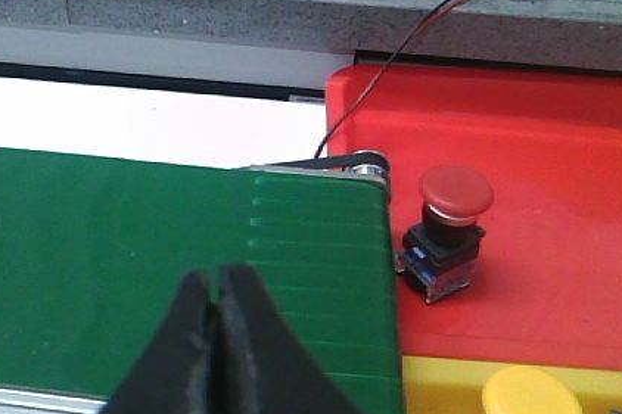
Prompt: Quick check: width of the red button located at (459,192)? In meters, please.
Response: 0.037 m.

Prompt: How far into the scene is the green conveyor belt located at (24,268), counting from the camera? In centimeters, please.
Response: 35.2 cm.

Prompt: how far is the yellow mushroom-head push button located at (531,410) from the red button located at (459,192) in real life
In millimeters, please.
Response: 124 mm.

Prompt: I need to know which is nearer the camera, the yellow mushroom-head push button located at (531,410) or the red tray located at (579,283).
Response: The yellow mushroom-head push button.

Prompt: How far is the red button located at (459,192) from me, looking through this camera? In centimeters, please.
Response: 38.3 cm.

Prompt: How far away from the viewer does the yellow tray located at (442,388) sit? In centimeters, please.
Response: 35.0 cm.

